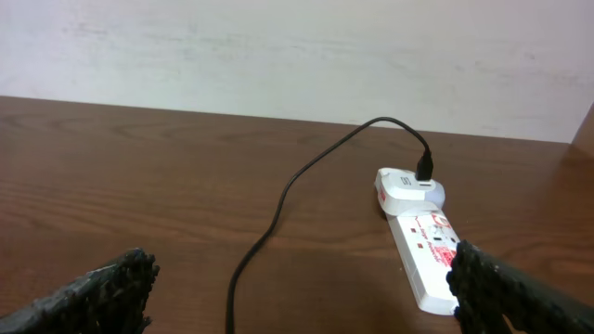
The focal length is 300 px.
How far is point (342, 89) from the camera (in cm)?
58.3
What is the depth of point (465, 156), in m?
0.535
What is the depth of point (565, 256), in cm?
33.8
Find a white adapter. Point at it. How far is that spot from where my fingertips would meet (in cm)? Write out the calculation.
Where the fingertips would meet: at (293, 276), depth: about 9.5 cm
White adapter: at (411, 199), depth: about 32.4 cm
Forward = object depth - fingertip depth = 32.4 - 9.5 = 22.9 cm
Right of the fingertips: about 12.7 cm
Down from the fingertips: about 0.1 cm
Straight-line distance = sqrt(forward^2 + right^2 + down^2) = sqrt(22.9^2 + 12.7^2 + 0.1^2) = 26.2 cm
